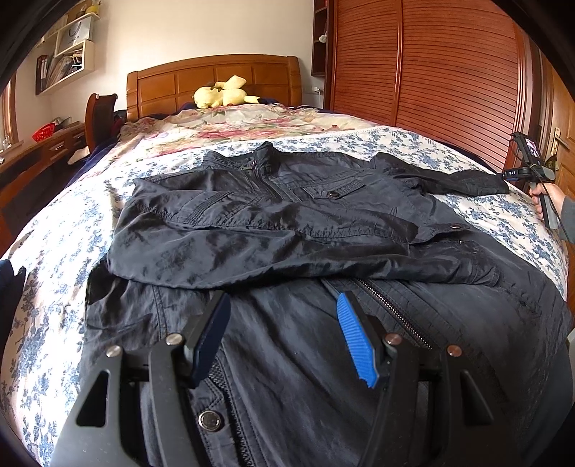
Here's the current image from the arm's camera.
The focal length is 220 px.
1. Camera-to-spot at pixel (x=183, y=272) range? Reply in plain English.
I'd estimate 19.1 centimeters.
2. Camera-to-spot at pixel (x=266, y=249) range? Reply in plain English.
I'd estimate 22.2 centimeters.
3. Camera-to-spot at pixel (x=304, y=142) range? Reply in plain English.
I'd estimate 65.2 centimeters.
4. Camera-to-spot at pixel (x=242, y=271) range? Reply in plain English.
I'd estimate 20.1 centimeters.
5. Camera-to-spot at pixel (x=442, y=266) range? Reply in plain English.
I'd estimate 17.7 centimeters.
6. Camera-to-spot at pixel (x=443, y=133) range? Reply in plain English.
I'd estimate 73.2 centimeters.
